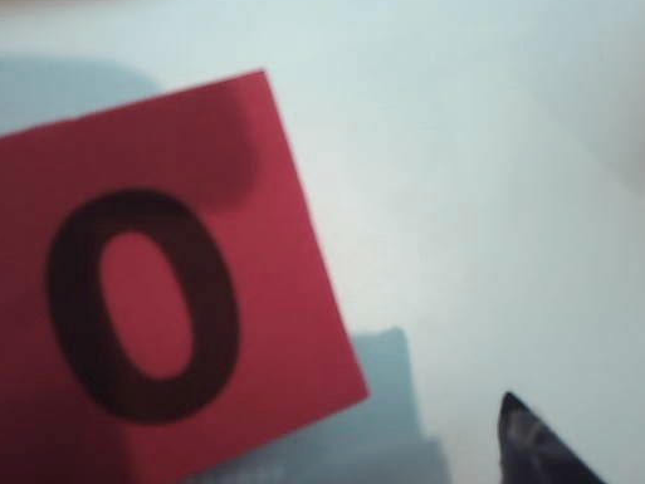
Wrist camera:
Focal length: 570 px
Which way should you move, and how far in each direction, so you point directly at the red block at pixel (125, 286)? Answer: left by 0.7 inches; up by 1.2 inches
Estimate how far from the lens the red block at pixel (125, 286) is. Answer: 3.0 inches
